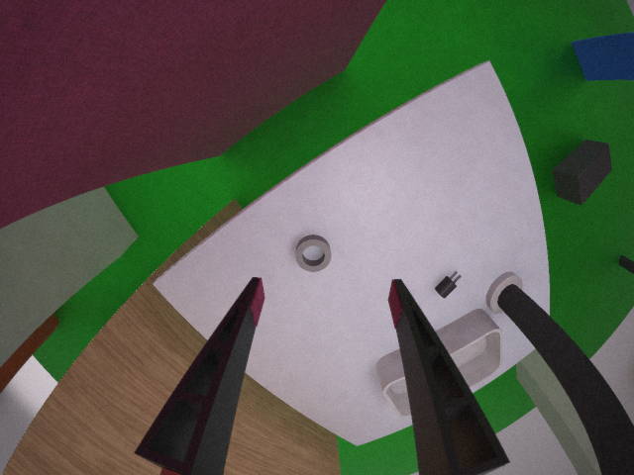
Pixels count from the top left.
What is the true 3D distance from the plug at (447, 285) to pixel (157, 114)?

As the crow flies, the plug at (447, 285) to pixel (157, 114) is 559 mm.

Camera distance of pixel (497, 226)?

Seen from the camera, pixel (497, 226) lies at a depth of 384 mm.

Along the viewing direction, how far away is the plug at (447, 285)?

The plug at (447, 285) appears at a camera distance of 396 mm.

